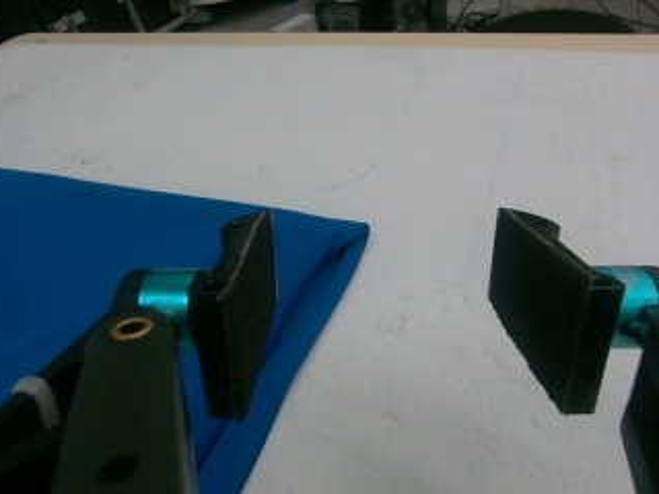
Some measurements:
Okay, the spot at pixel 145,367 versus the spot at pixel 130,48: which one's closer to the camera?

The spot at pixel 145,367.

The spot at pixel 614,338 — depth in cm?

7.7 centimetres.

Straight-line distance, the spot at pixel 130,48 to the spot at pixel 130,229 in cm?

35.8 centimetres.

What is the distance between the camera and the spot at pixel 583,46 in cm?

34.4 centimetres.

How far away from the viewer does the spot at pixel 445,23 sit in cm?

174.9 centimetres.

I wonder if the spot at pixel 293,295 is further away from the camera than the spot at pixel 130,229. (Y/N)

N.

